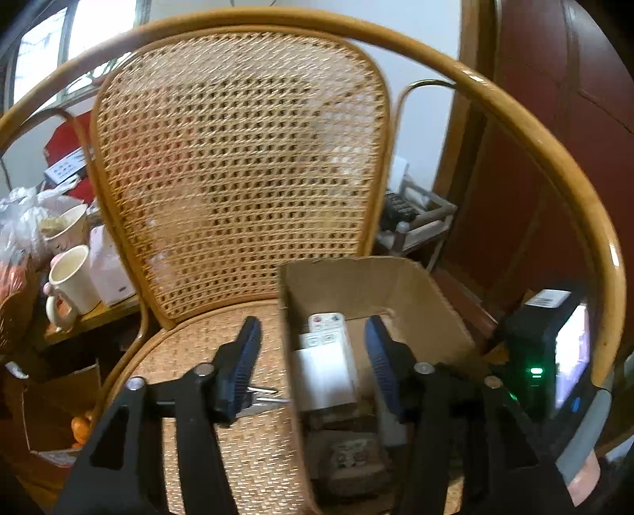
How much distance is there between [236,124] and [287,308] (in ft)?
0.738

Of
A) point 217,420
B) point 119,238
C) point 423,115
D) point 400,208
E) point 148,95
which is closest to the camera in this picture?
point 217,420

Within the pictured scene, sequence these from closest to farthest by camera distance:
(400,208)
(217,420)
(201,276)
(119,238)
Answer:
(217,420)
(119,238)
(201,276)
(400,208)

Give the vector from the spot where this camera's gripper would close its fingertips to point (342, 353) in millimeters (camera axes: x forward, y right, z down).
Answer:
(87, 27, 54)

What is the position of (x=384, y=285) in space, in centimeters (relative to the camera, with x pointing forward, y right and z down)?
(30.7, 9.1, 3.4)

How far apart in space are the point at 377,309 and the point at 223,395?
29.4 centimetres

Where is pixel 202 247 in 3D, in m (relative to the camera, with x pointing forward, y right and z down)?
(0.293, -0.143, -0.016)

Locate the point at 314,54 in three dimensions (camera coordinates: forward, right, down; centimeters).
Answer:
(22.4, 0.0, -25.4)

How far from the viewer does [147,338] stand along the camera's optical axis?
0.943ft

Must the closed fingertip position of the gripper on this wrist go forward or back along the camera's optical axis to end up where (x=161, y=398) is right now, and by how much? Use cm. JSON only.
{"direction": "back", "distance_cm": 7.0}

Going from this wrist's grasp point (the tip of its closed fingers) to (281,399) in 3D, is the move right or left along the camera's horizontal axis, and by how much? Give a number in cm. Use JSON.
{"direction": "left", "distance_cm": 3.6}

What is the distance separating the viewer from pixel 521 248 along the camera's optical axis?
2.377 feet

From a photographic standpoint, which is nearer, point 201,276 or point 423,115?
point 201,276

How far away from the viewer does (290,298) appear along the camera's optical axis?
0.290m

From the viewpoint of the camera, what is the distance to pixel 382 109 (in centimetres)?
26.8

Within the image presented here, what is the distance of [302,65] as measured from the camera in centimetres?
22.8

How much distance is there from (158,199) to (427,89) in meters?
0.938

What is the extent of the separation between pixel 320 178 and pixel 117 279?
35.2 cm

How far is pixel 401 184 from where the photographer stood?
0.878m

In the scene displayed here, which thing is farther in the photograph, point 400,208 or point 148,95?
point 400,208

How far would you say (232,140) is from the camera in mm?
246

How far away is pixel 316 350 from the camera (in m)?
0.221

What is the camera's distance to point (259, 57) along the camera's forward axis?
0.697 ft

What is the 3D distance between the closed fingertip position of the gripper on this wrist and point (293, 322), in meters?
0.183

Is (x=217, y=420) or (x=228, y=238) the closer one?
(x=217, y=420)

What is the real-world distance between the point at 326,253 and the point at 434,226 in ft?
2.009

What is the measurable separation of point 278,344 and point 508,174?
0.981 m
